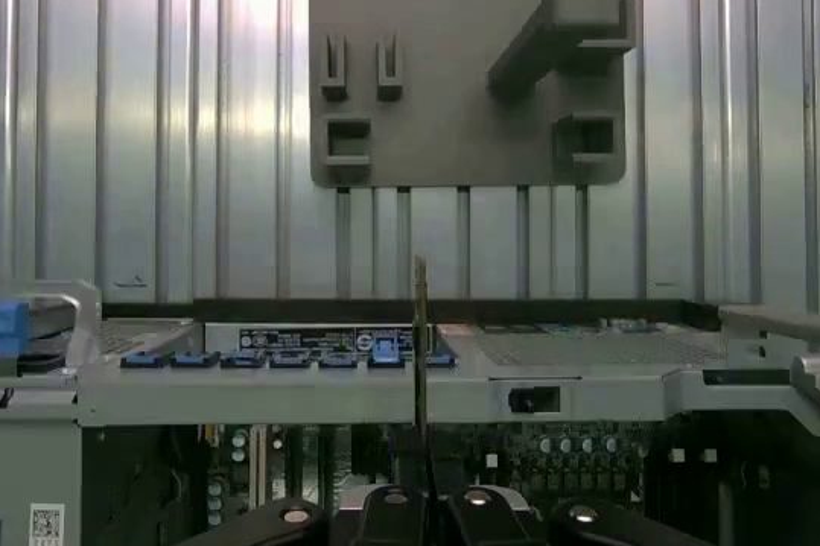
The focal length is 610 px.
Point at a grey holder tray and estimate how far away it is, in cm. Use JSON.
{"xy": [473, 23], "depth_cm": 39.6}
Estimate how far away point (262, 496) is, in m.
0.359
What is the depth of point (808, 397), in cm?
24.6
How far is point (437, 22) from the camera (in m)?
0.395
